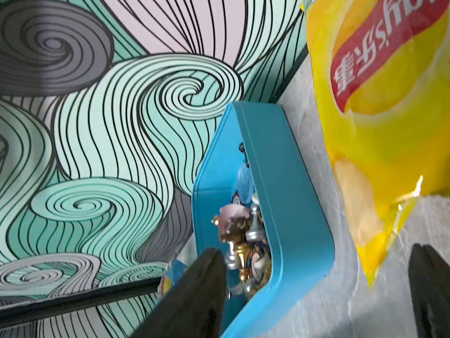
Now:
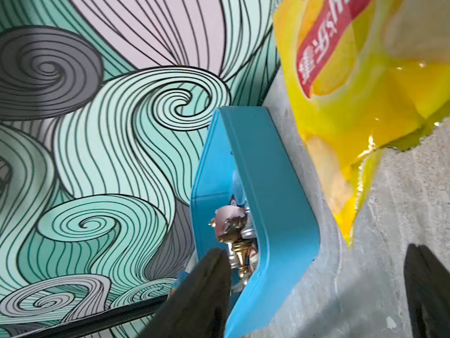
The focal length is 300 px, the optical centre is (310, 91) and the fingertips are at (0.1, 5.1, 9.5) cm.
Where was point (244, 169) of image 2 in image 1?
[258, 173]
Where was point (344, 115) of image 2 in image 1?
[389, 145]
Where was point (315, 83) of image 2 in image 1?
[353, 98]
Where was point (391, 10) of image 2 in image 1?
out of view
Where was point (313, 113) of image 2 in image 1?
[348, 132]
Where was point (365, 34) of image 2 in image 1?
[429, 55]
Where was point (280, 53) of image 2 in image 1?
[310, 54]
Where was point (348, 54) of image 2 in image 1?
[402, 74]
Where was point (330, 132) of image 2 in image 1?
[367, 160]
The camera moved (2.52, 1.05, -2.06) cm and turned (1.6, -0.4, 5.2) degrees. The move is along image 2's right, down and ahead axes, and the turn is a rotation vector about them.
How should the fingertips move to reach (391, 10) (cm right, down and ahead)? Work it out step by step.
In image 1: out of view, so can't triangulate
Depth by eye ≈ 13.0 cm
Right of the camera ≈ 3.5 cm
Down from the camera ≈ -3.3 cm
From the fingertips = (right, down, depth) - fingertips = (3.5, -3.3, 13.0) - (0.1, 5.1, 9.5) = (3.4, -8.4, 3.5) cm
Between the fingers? no
